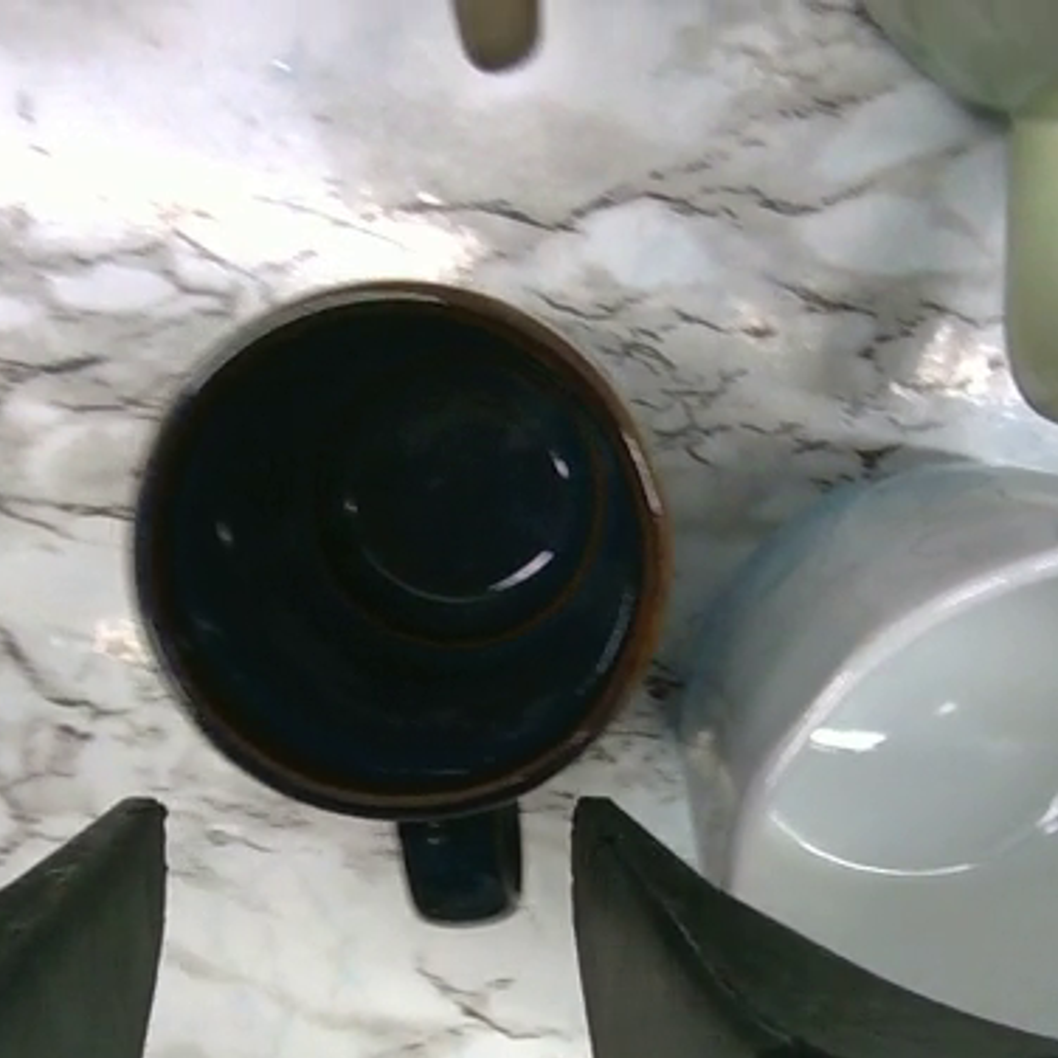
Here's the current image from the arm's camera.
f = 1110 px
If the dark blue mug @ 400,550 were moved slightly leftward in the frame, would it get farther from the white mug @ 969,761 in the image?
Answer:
yes
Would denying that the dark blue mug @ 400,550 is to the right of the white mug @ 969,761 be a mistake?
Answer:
no
